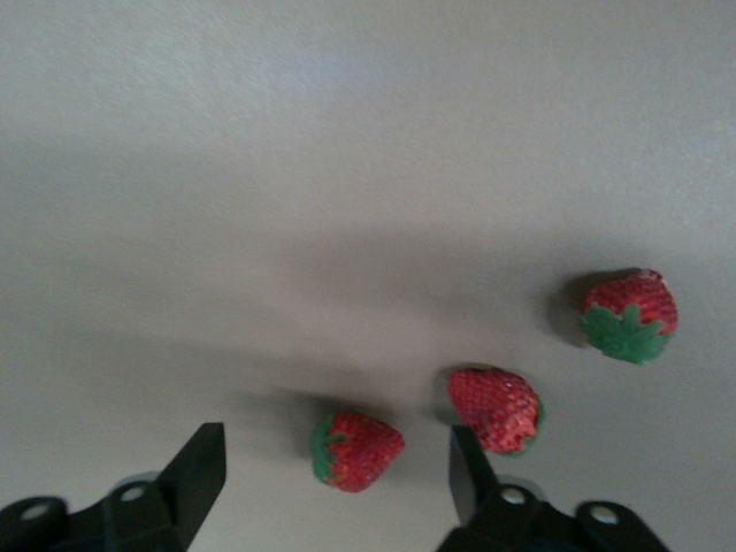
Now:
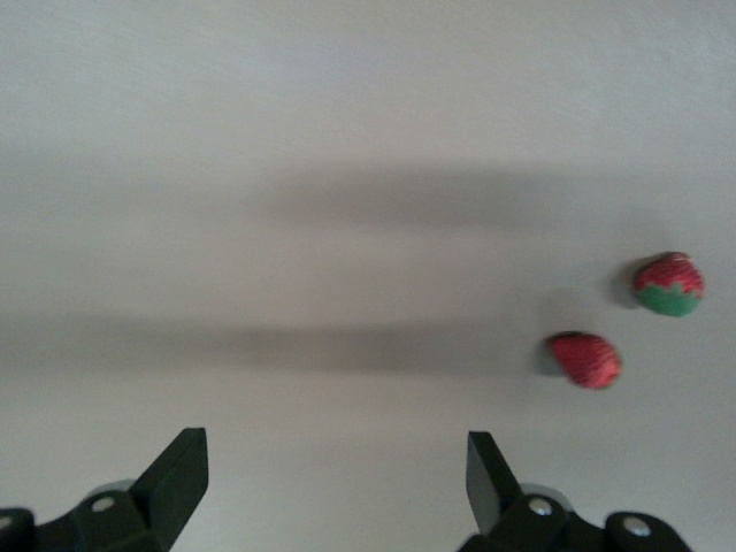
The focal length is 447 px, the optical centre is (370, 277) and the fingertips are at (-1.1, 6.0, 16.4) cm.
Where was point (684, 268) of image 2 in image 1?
[650, 288]
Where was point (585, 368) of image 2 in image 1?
[485, 418]
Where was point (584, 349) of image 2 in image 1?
[487, 390]
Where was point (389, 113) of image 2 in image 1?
out of view
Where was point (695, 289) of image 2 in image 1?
[659, 319]
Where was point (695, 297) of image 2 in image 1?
[659, 332]
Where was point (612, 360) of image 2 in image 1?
[526, 412]
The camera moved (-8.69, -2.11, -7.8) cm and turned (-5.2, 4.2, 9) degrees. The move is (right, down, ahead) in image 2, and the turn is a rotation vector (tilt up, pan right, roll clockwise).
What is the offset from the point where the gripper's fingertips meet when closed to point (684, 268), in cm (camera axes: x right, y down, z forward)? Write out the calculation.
In image 1: (650, 288)
Lens distortion: small
With the camera's turn undone = (650, 288) rotated by (5.2, -4.2, -9) degrees = (603, 208)
Shift in x = 603 - 684 = -81 px
Pixels from centre = 603 - 370 = 233 px
Depth = (focal length · move right - pixels from centre · move ahead) / shift = (447 · (-8.69) - 233 · (-7.8)) / (-81) = (-3884.43 - (-1817.4)) / (-81) = -2067.03 / (-81) = 25.5 cm
Right of the camera ≈ 18.2 cm
Down from the camera ≈ -0.5 cm
Offset = (right, down, depth) - fingertips = (18.2, -0.5, 25.5) - (-1.1, 6.0, 16.4) = (19.3, -6.5, 9.1) cm
Between the fingers? no
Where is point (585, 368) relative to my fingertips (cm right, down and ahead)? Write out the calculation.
In image 1: (485, 418)
Lens distortion: small
With the camera's turn undone = (485, 418) rotated by (5.2, -4.2, -9) degrees = (465, 356)
Shift in x = 465 - 585 = -120 px
Pixels from centre = 465 - 370 = 95 px
Depth = (focal length · move right - pixels from centre · move ahead) / shift = (447 · (-8.69) - 95 · (-7.8)) / (-120) = (-3884.43 - (-741)) / (-120) = -3143.43 / (-120) = 26.2 cm
Right of the camera = (x - centre x) · depth / focal length = (585 - 370) · 26.2 / 447 = 12.6 cm
Down from the camera = (y - centre y) · depth / focal length = (368 - 277) · 26.2 / 447 = 5.3 cm
Offset = (right, down, depth) - fingertips = (12.6, 5.3, 26.2) - (-1.1, 6.0, 16.4) = (13.7, -0.7, 9.8) cm
Between the fingers? no
